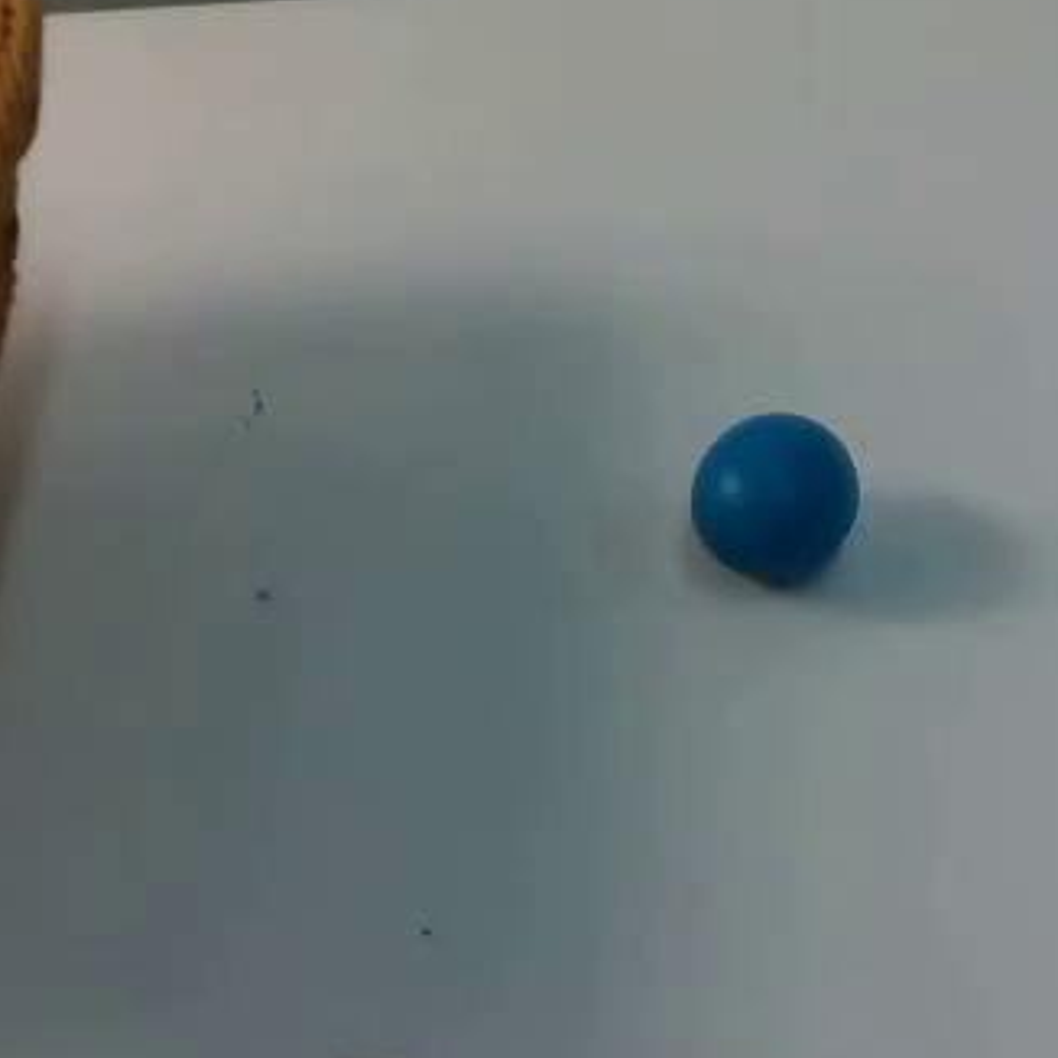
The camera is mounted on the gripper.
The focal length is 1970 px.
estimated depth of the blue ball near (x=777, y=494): 49 centimetres
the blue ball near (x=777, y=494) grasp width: 4 centimetres
